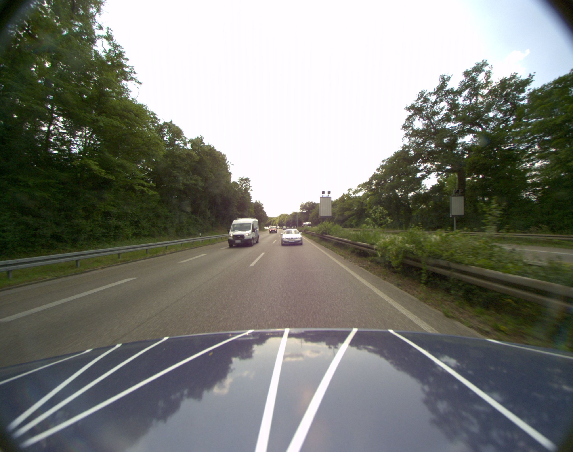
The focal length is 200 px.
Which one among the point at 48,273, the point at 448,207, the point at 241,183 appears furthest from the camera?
the point at 241,183

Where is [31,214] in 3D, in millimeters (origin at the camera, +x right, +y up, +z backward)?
(-11843, 632, -9305)

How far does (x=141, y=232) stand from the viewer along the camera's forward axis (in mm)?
16300

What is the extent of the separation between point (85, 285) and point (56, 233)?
5.96 metres

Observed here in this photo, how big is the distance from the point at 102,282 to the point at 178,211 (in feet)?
57.9

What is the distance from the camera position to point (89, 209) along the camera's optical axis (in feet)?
39.2

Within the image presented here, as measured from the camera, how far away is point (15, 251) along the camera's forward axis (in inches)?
342

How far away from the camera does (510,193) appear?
61.5ft

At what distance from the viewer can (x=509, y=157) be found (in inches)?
683

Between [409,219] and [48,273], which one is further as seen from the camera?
[409,219]

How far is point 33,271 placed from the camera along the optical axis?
665cm

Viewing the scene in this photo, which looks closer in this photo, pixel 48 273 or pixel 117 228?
pixel 48 273

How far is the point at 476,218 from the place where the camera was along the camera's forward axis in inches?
877

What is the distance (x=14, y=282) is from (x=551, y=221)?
30552 mm

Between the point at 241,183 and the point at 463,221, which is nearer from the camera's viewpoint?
the point at 463,221

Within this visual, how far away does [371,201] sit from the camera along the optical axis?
3917cm

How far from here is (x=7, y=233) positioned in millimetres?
8430

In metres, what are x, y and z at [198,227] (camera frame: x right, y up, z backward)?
(-11.98, 0.15, -27.00)

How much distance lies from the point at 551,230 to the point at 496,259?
2126 centimetres

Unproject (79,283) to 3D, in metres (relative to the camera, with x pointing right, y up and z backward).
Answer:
(-7.21, -1.91, -6.97)

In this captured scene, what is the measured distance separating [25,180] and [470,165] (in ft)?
101

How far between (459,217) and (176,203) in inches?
1267

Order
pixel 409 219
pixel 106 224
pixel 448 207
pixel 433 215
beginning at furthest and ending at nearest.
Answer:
pixel 409 219 → pixel 433 215 → pixel 448 207 → pixel 106 224
